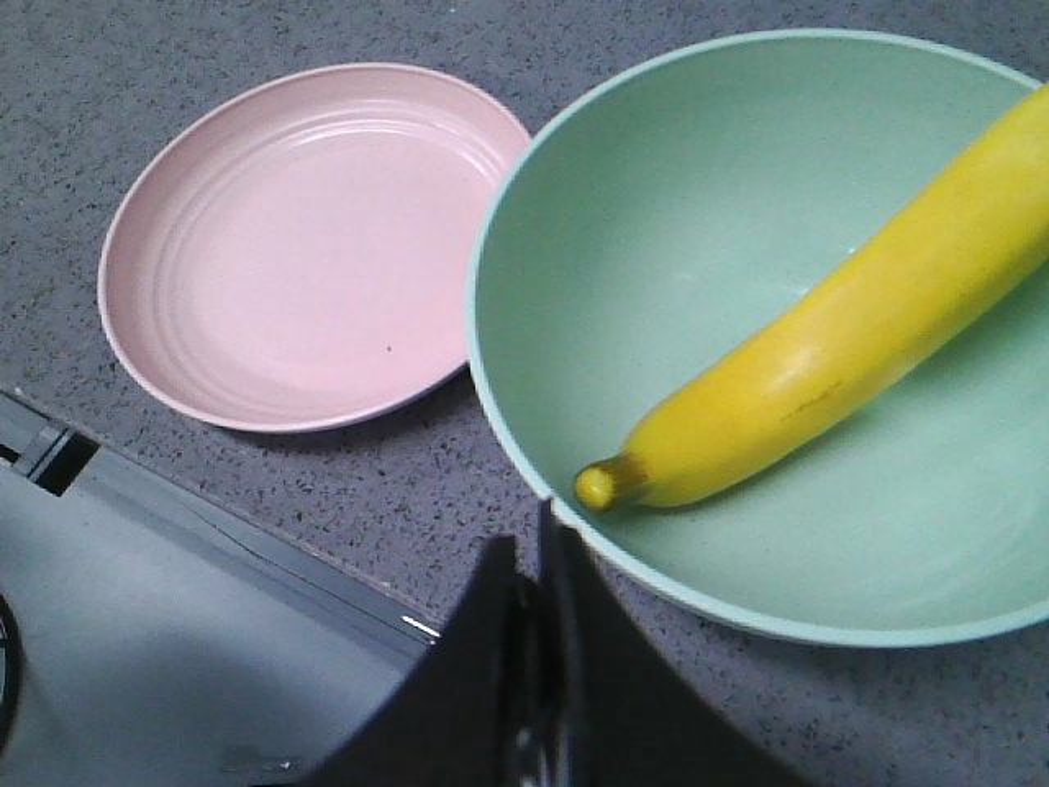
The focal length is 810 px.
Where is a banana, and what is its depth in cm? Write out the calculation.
Pixel: (836, 346)
Opposite edges: (811, 289), (891, 384)
Size in the image = sqrt((891 - 811)^2 + (384 - 289)^2) = 124 px
Real size: about 3.9 cm
Depth = focal length * real size / size in the image = 810 * 3.9 / 124 = 25.5 cm
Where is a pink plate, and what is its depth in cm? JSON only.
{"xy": [304, 240], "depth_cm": 37.7}
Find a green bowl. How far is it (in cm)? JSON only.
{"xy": [705, 246], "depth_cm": 31.3}
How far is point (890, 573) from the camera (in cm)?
24.5
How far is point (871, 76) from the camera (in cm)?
27.1
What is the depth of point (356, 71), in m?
0.40
